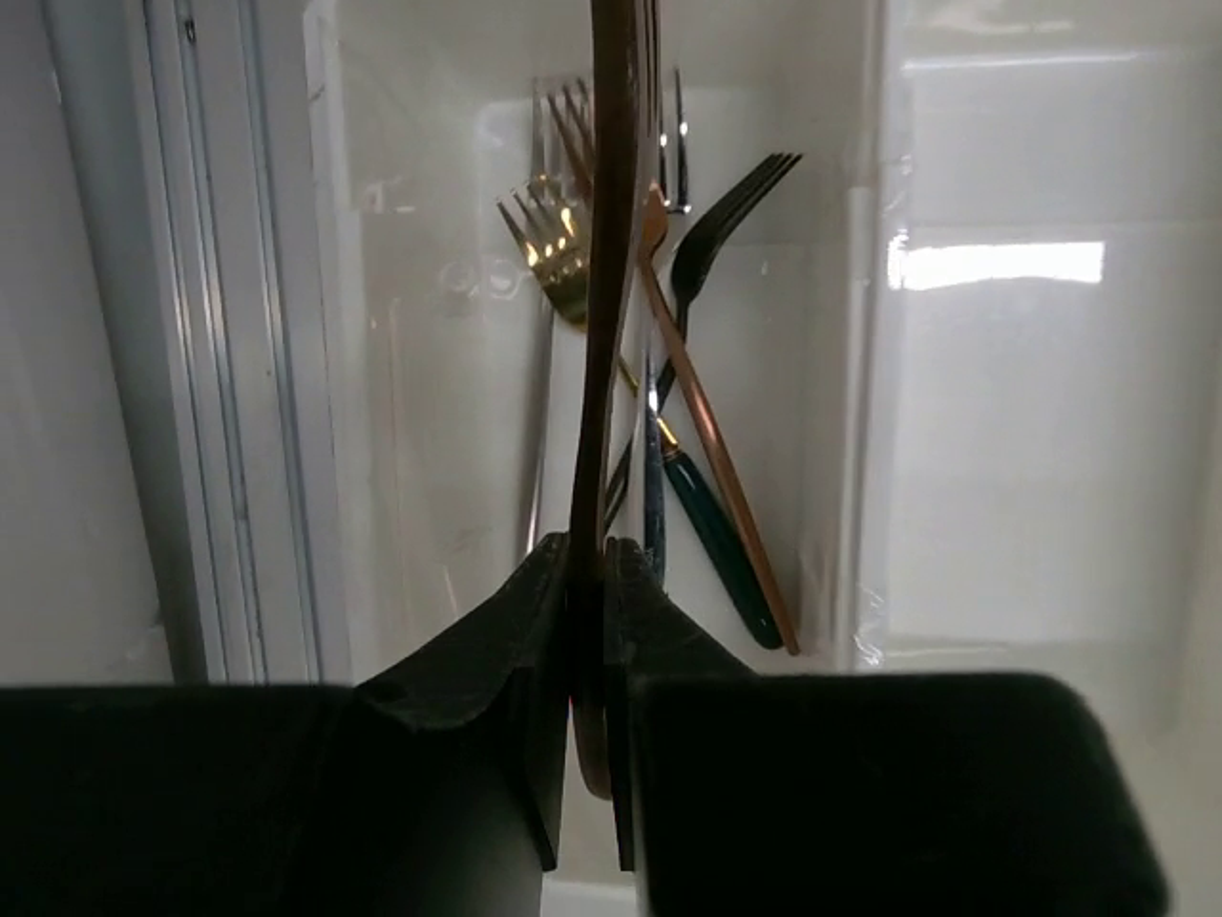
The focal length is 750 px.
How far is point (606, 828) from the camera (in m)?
0.241
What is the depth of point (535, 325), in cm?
28.3
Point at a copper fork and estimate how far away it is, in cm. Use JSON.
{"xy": [711, 449], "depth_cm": 27.3}
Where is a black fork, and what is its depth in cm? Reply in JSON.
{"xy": [730, 214], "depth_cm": 26.0}
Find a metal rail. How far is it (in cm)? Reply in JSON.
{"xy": [212, 383], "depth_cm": 33.4}
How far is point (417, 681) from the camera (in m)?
0.077
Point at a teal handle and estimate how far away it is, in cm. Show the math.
Location: (720, 541)
Opposite edges: (675, 451), (773, 646)
Span in the image = √((773 - 675)² + (646 - 451)²) = 218 px
True span ≈ 8.3 cm
Distance = focal length × true span / span in the image = 750 × 8.3 / 218 = 28.6 cm
